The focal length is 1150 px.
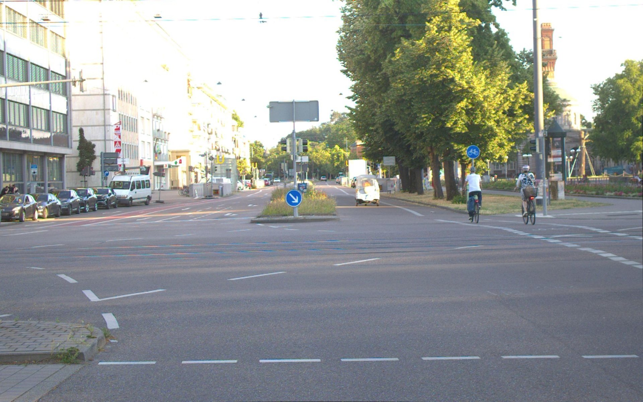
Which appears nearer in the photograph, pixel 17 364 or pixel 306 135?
pixel 17 364

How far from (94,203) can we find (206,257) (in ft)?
183

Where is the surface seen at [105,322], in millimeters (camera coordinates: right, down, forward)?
(-2412, 1404, 12973)

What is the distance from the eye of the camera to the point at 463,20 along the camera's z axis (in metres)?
59.3

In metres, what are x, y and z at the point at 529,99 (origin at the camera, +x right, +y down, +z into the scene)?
(11.14, -5.09, 60.72)

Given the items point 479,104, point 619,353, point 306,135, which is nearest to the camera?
point 619,353

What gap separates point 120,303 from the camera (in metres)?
14.8

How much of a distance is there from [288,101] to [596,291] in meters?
31.4

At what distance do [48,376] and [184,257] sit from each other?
13.7 m

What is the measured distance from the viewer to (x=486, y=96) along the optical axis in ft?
185

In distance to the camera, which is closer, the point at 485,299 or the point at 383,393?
the point at 383,393

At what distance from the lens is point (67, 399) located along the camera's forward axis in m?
8.40

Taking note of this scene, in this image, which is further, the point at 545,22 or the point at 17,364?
the point at 545,22

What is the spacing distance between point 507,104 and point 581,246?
3825 centimetres

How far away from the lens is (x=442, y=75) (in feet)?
196

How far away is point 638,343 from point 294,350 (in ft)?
10.9

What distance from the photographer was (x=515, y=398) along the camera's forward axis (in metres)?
8.34

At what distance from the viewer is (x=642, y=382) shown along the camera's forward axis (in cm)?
897

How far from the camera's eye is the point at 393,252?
22.7 meters

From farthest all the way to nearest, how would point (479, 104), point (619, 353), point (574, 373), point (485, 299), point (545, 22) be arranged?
point (479, 104) > point (545, 22) > point (485, 299) > point (619, 353) > point (574, 373)

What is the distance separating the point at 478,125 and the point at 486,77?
173 inches

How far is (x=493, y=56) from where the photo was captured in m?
60.4

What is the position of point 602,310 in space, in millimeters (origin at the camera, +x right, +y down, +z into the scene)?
(3337, 1330, 13536)
